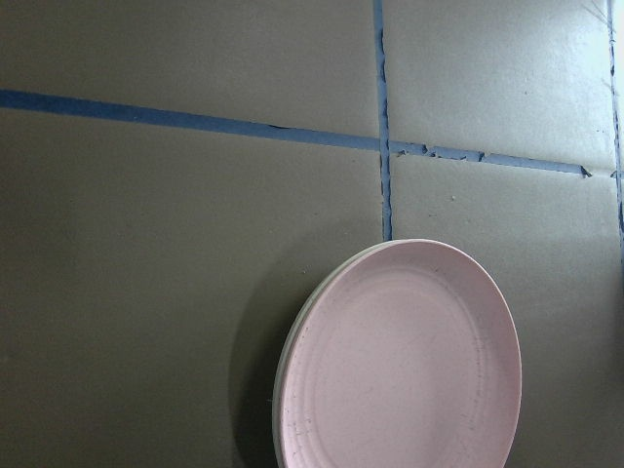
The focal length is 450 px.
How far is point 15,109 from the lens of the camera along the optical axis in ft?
0.794

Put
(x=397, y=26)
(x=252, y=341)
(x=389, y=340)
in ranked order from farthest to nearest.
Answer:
(x=397, y=26)
(x=389, y=340)
(x=252, y=341)

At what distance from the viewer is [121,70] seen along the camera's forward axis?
0.890 feet

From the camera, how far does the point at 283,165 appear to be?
325 mm

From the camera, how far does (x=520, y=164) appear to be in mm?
472

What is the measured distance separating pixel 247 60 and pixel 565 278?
414 mm

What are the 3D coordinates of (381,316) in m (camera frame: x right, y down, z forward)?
(0.053, 0.061, 0.348)

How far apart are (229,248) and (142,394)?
4.04 inches

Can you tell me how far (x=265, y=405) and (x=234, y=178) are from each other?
0.155 metres

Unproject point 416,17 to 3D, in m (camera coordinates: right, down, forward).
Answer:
(0.093, -0.195, 0.403)

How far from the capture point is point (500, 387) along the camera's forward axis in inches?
15.49

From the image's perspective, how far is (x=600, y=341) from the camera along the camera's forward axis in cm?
53.8

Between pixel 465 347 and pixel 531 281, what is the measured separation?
5.41 inches

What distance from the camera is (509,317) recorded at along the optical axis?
1.258 feet

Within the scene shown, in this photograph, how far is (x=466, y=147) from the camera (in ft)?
1.407

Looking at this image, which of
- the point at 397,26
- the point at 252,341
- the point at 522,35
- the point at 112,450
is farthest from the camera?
the point at 522,35

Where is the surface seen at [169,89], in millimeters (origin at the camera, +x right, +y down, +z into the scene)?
(-90, -93, 285)

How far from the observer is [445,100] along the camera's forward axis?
41.7 cm

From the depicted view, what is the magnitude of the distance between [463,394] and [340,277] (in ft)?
0.589

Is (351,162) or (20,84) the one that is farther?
(351,162)

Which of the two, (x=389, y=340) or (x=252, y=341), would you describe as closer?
(x=252, y=341)

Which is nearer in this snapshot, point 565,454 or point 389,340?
point 389,340

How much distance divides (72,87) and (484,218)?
358 mm
